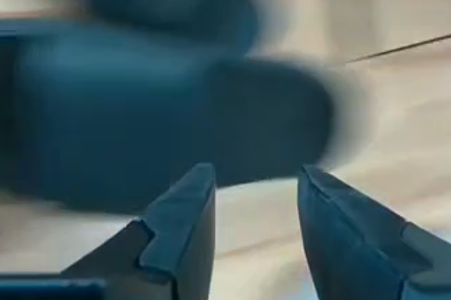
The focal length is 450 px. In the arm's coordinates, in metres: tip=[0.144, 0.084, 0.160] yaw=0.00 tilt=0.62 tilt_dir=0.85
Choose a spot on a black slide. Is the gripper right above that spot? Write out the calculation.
Black slide: at (118, 115)
Where the gripper would land: (126, 166)
Error right in the picture ~ -0.005 m
Error up in the picture ~ 0.026 m
Picture right, in the arm's axes = (cos(yaw), sin(yaw)) = (cos(0.00), sin(0.00)) = (1.000, 0.000)
Picture up, in the arm's axes = (-sin(yaw), cos(yaw)) = (0.000, 1.000)
Move = error right * picture right + error up * picture up = -0.005 * (1.000, 0.000) + 0.026 * (0.000, 1.000) = (-0.005, 0.026) m
Target = tip + move = (0.144, 0.084) + (-0.005, 0.026) = (0.139, 0.110) m
Distance to move = sqrt((-0.005)**2 + 0.026**2) = 0.026 m
Lined up (within 0.02 m)? 0.026 >= 0.02, so no
